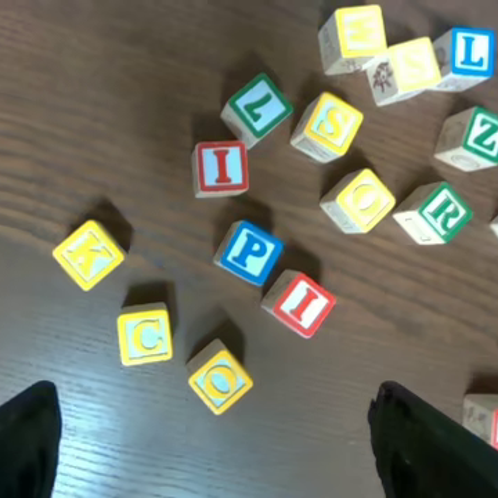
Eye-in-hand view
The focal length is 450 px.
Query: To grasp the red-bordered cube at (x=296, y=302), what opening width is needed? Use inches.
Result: 1.5in or so.
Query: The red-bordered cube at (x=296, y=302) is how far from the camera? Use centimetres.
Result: It's about 27.3cm away.
